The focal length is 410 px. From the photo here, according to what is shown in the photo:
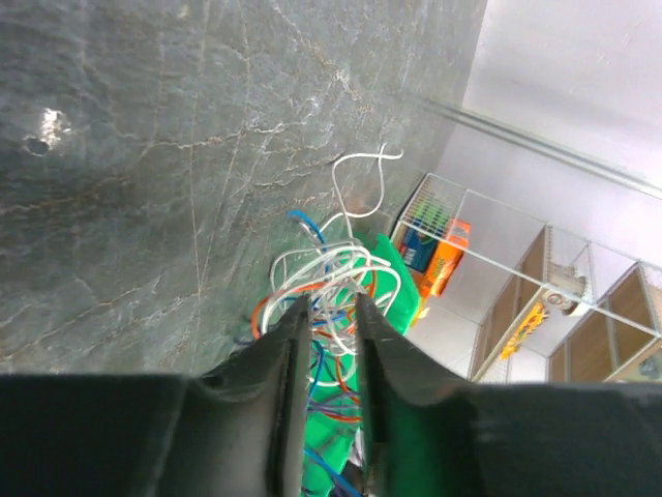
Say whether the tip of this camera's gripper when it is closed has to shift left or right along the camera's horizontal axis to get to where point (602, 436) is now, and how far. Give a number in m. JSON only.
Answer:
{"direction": "right", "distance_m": 0.023}

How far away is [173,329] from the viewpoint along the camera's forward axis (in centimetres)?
14.4

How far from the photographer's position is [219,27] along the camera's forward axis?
0.328ft

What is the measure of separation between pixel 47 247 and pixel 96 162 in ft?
0.066

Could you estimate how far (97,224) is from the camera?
0.301 feet

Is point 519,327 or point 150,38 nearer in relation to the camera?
point 150,38

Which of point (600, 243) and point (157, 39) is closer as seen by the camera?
point (157, 39)

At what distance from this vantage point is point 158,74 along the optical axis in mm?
89

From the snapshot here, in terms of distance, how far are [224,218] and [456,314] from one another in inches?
35.38

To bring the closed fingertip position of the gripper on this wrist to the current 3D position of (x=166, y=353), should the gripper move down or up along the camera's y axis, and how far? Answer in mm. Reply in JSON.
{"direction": "down", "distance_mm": 18}

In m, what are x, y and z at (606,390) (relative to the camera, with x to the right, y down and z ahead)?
(0.022, 0.012, 0.033)

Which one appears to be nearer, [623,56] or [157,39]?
[157,39]

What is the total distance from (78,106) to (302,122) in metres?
0.102

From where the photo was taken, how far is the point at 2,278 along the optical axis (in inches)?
2.99

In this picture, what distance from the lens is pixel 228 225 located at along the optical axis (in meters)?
0.149

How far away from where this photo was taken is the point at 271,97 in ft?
0.449

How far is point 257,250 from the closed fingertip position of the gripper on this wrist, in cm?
5.1

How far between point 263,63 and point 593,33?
1.970ft

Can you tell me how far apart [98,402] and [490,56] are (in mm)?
798

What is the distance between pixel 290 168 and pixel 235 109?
0.189ft

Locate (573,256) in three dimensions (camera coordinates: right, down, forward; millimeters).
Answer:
(403, 12, 687)

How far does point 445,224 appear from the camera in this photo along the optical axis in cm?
66.2

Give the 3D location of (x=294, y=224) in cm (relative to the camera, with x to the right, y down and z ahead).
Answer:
(-2.3, -1.3, 21.3)

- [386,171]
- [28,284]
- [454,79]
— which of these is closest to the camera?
[28,284]

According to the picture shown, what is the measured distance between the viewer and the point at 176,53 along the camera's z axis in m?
0.091

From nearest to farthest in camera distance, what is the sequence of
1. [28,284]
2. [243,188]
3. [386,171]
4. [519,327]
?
[28,284]
[243,188]
[386,171]
[519,327]

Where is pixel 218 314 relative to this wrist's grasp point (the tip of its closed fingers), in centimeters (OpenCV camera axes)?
(-4.9, 0.9, 2.6)
